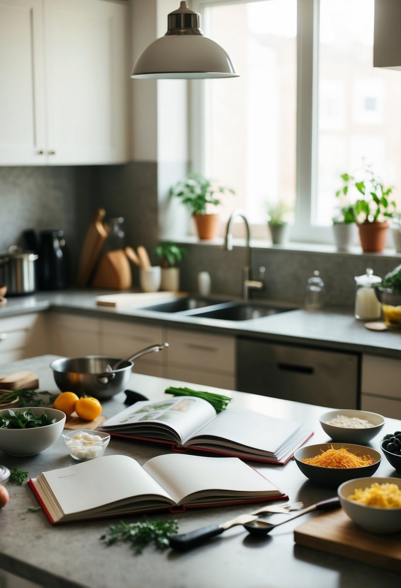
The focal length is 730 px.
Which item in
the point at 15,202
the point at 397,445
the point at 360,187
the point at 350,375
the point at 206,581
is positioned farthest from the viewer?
the point at 15,202

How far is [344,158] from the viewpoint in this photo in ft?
12.4

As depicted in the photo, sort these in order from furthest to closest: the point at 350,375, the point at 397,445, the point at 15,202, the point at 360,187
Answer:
the point at 15,202 → the point at 360,187 → the point at 350,375 → the point at 397,445

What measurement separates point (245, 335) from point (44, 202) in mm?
1733

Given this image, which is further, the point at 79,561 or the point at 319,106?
the point at 319,106

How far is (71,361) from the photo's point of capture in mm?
2305

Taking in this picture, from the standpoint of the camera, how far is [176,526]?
4.45ft

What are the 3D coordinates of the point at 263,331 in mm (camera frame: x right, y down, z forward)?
(263, 157, 3064)

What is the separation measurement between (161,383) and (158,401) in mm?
249

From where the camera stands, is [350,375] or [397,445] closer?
[397,445]

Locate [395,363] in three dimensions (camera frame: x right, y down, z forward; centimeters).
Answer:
(74, 26, 276)

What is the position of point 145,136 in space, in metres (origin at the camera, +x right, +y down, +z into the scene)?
(-0.31, -0.89, 4.15)

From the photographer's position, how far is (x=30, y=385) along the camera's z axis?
223 cm

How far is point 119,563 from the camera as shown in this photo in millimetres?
1250

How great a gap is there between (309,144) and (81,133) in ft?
3.99

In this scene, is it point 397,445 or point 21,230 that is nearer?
point 397,445

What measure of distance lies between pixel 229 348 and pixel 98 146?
4.96 feet

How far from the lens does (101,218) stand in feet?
13.7

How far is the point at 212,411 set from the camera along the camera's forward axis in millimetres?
1974

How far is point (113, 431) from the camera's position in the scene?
1.89m

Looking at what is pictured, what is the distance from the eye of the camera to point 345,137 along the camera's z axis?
3740 millimetres

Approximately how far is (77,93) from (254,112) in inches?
38.3

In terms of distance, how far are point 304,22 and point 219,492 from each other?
292 centimetres
